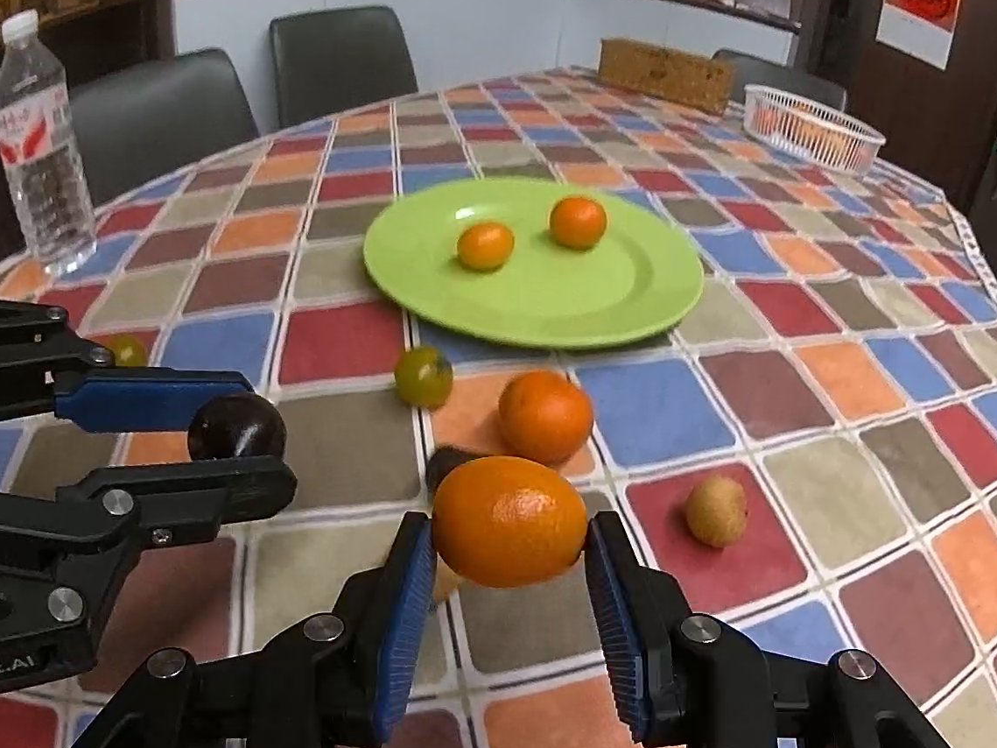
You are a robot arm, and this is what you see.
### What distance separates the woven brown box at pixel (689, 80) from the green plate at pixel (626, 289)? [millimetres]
759 mm

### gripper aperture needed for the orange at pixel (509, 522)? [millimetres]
34 mm

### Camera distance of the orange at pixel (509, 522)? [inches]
4.4 in

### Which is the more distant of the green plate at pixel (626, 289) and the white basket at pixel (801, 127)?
the white basket

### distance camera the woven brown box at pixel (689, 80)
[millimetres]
845 mm

